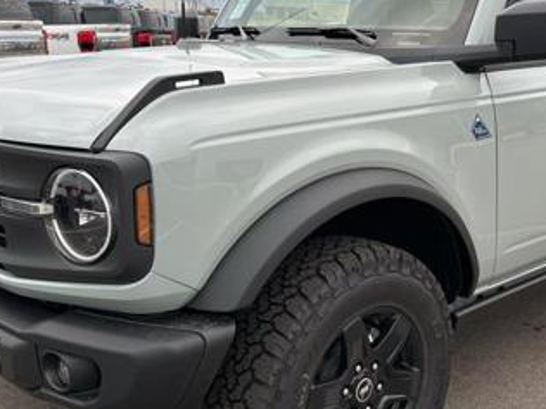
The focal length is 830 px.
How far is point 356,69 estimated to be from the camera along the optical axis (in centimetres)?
247

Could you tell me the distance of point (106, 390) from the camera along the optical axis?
2.07 metres

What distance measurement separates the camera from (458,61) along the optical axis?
8.81 ft

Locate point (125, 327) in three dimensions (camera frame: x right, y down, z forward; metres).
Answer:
(-0.37, 0.31, 2.11)

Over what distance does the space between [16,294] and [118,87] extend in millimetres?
638

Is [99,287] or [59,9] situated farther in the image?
[59,9]

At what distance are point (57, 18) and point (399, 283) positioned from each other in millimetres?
17990

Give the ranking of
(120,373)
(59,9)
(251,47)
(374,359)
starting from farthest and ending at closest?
(59,9) > (251,47) > (374,359) > (120,373)

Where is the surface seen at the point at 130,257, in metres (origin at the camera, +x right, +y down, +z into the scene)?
(-0.34, 0.13, 2.01)

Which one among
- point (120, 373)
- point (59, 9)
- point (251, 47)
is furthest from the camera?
point (59, 9)

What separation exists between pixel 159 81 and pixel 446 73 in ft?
3.44

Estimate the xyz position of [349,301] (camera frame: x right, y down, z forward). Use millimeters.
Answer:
(218, 274, 2326)

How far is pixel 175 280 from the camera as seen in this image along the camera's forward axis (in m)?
2.07

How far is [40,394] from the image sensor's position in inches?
87.2

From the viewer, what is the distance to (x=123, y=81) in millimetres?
2308

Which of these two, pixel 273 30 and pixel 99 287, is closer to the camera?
pixel 99 287

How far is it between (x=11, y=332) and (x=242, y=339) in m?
0.60

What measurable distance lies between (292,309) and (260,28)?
5.40 ft

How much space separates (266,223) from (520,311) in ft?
8.33

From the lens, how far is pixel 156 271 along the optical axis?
2038 millimetres

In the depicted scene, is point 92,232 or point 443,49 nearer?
point 92,232

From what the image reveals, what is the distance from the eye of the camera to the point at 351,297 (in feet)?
7.64

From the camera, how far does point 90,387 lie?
2.11 m
